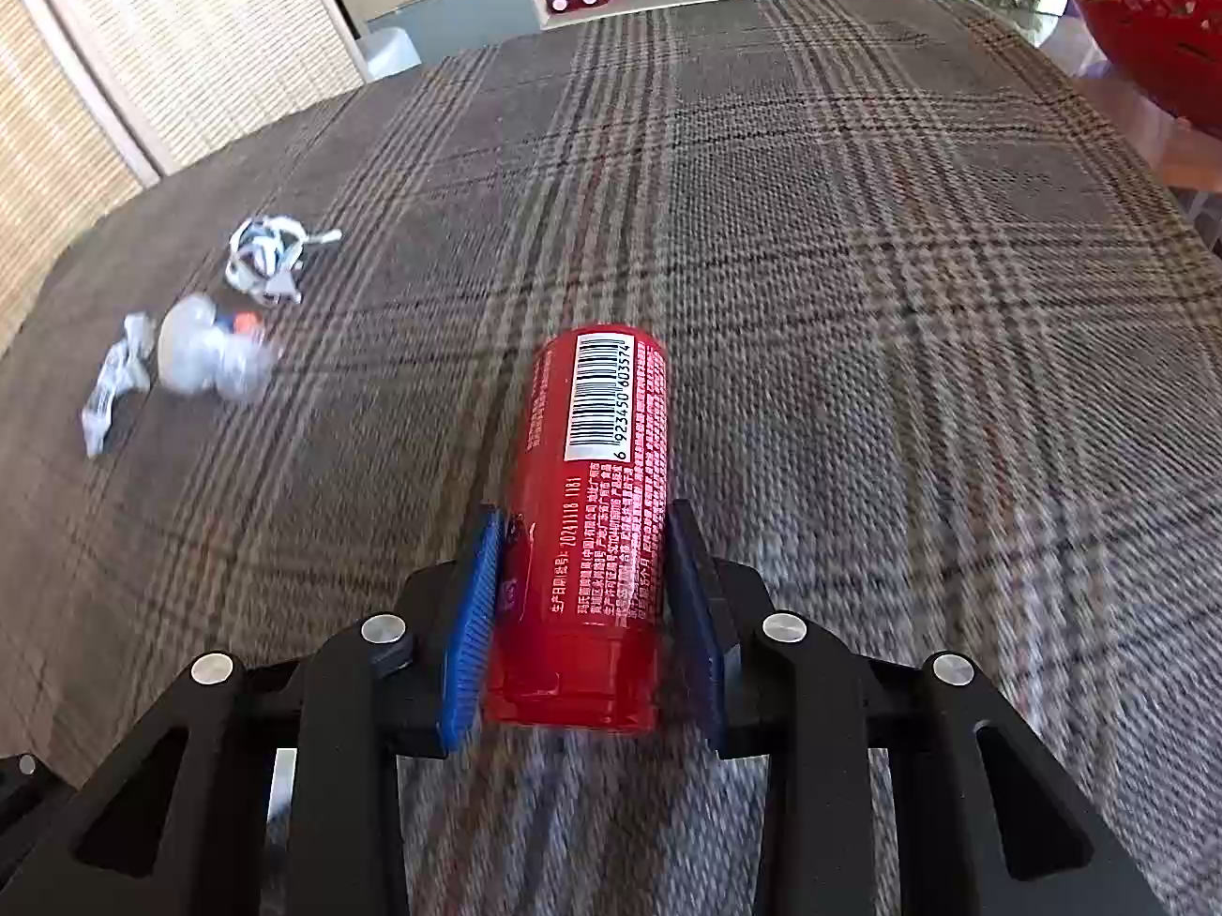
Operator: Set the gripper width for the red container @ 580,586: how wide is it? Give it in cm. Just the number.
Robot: 3.0
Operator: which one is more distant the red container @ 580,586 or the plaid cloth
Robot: plaid cloth
